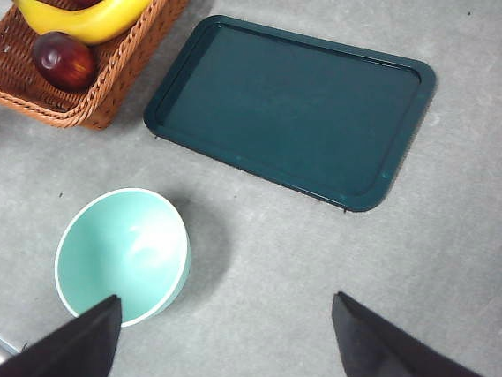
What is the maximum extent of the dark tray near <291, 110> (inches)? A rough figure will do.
11 inches
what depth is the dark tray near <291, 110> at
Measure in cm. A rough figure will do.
40 centimeters
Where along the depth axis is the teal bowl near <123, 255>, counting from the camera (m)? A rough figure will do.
0.39 meters
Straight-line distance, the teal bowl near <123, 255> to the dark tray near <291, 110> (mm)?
221 millimeters
